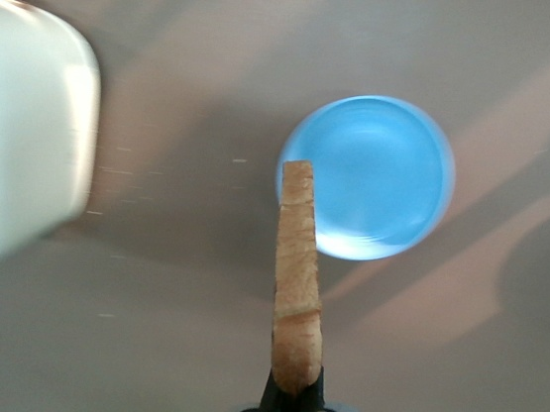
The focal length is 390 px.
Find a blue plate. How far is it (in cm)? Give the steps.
Position in the image: (380, 154)
Edge pixels: (317, 110), (419, 240)
Size in pixels = √((419 − 317)² + (240 − 110)²) = 165 px
Real size ≈ 20.2 cm
Depth = focal length × real size / size in pixels = 390 × 20.2 / 165 = 47.7 cm
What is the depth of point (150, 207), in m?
0.48
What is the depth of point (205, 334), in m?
0.57
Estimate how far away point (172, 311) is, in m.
0.55
